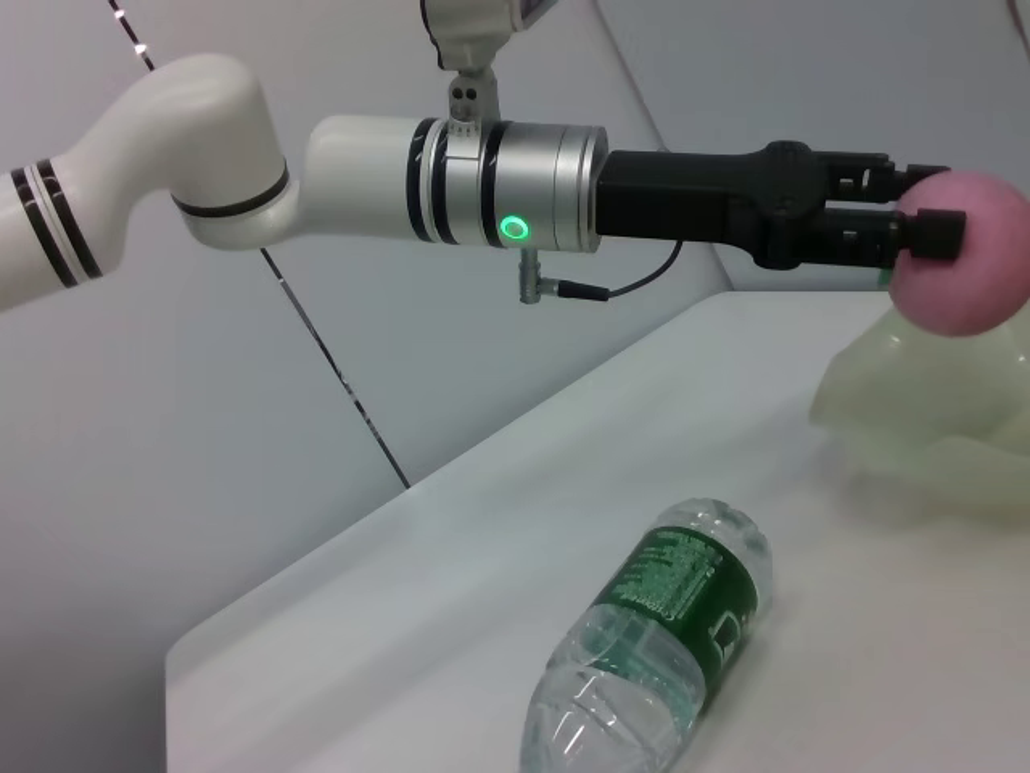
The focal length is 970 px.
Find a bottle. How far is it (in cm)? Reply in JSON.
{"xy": [628, 680], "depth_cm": 37.2}
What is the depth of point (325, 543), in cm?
84.1
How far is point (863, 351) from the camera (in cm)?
52.6
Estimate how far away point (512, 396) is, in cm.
92.2
